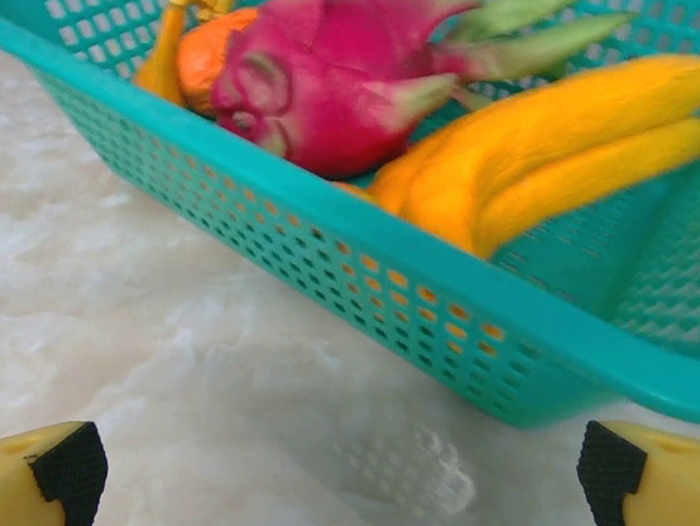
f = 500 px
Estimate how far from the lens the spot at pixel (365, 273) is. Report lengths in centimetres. 16.4 centimetres.
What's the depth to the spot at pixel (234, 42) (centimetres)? 22.9 centimetres.
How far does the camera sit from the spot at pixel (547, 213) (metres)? 0.236 metres.
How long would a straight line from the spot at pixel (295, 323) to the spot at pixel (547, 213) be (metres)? 0.130 metres.
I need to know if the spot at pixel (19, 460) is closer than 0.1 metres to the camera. Yes.
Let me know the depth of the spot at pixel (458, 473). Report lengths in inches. 7.4 inches.
